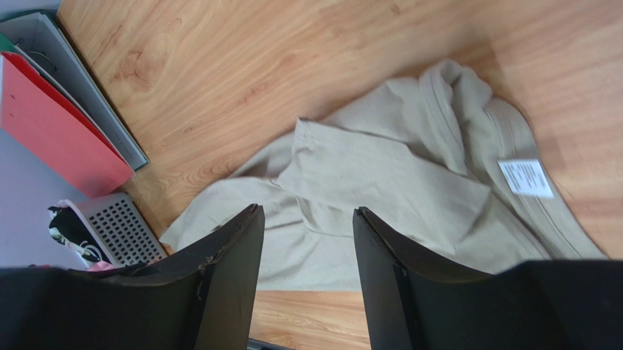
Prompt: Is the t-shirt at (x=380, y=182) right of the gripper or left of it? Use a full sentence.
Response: To grasp the t-shirt at (x=380, y=182), the jaws have to slide right.

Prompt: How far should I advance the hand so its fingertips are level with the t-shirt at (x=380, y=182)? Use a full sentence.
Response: Ignoring sideways offset, the t-shirt at (x=380, y=182) is ahead of the fingertips along the approach axis by 10.1 cm.

